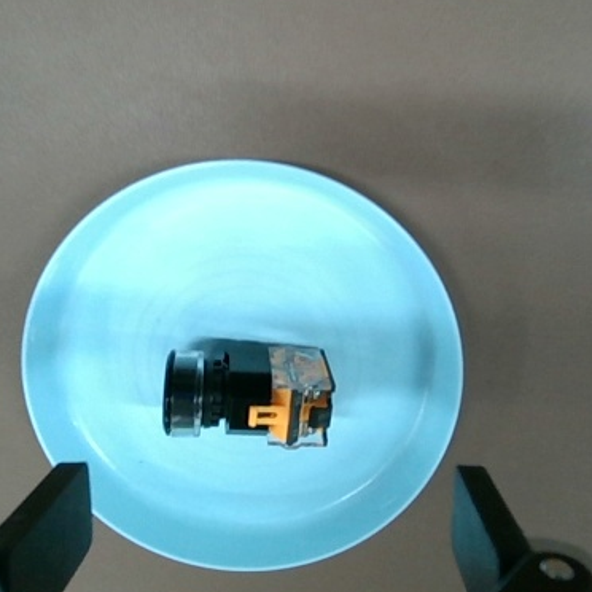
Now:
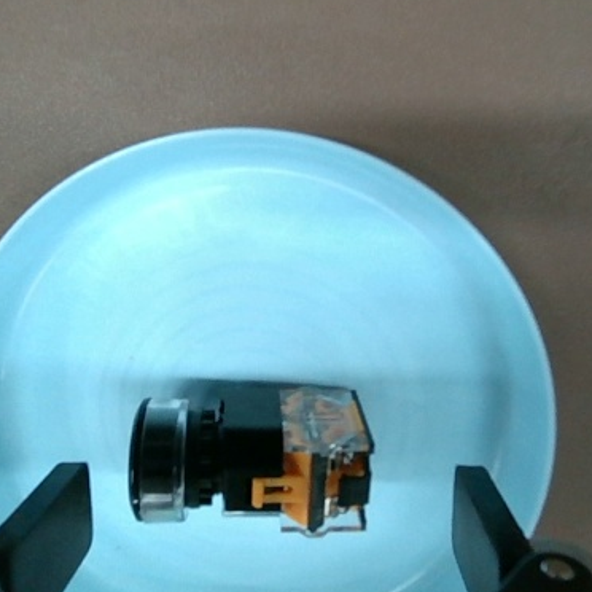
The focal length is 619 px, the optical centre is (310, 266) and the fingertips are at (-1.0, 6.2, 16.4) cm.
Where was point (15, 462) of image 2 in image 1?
[68, 394]
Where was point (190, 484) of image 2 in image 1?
[205, 410]
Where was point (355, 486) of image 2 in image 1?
[321, 414]
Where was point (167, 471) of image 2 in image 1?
[190, 400]
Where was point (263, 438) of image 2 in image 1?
[258, 379]
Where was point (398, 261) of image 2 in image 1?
[355, 255]
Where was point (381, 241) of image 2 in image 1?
[344, 240]
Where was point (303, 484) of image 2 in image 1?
[284, 412]
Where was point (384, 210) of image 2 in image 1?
[348, 219]
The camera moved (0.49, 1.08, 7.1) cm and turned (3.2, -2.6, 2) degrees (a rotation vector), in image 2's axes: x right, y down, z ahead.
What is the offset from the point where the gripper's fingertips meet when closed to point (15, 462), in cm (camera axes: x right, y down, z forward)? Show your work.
Same point in image 1: (68, 394)
Lens distortion: small
Without the rotation = (68, 394) rotated by (-3.2, 2.6, -2) degrees = (102, 436)
Disparity in x = 102 - 15 = 87 px
Pixels from centre = 102 - 310 = -208 px
Depth = (focal length × move right - pixels from centre × move ahead) / disparity = (619 × 0.49 - (-208) × 7.1) / 87 = (303.31 - (-1476.8)) / 87 = 1780.11 / 87 = 20.5 cm
Right of the camera ≈ -9.9 cm
Down from the camera ≈ 6.6 cm
Offset = (right, down, depth) - fingertips = (-9.9, 6.6, 20.5) - (-1.0, 6.2, 16.4) = (-8.9, 0.4, 4.1) cm
Would the fingertips close on that exact spot? no
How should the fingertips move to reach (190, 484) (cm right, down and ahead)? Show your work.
Same point in image 1: (205, 410)
Lens distortion: small
Without the rotation = (205, 410) rotated by (-3.2, 2.6, -2) degrees = (238, 449)
Disparity in x = 238 - 190 = 48 px
Pixels from centre = 238 - 310 = -72 px
Depth = (focal length × move right - pixels from centre × move ahead) / disparity = (619 × 0.49 - (-72) × 7.1) / 48 = (303.31 - (-511.2)) / 48 = 814.51 / 48 = 17.0 cm
Right of the camera = (x - centre x) × depth / focal length = (190 - 310) × 17.0 / 619 = -3.3 cm
Down from the camera = (y - centre y) × depth / focal length = (484 - 266) × 17.0 / 619 = 6.0 cm
Offset = (right, down, depth) - fingertips = (-3.3, 6.0, 17.0) - (-1.0, 6.2, 16.4) = (-2.3, -0.2, 0.6) cm
Would the fingertips close on that exact spot? maybe
